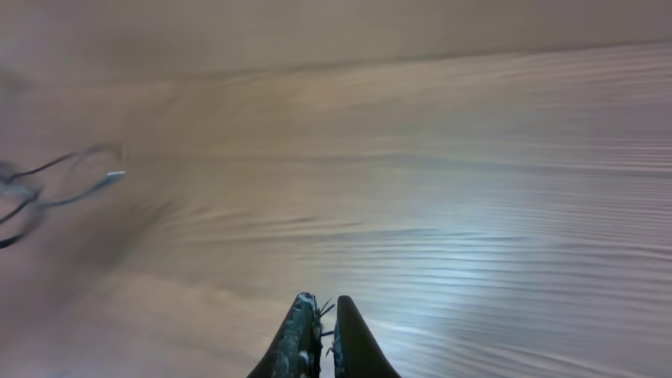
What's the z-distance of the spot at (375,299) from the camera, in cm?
42.2
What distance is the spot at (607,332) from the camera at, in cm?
34.2
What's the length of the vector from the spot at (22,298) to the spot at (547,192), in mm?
865
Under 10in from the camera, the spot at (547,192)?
No.
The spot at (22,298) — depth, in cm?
61.2
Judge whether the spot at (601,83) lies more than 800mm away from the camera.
No.
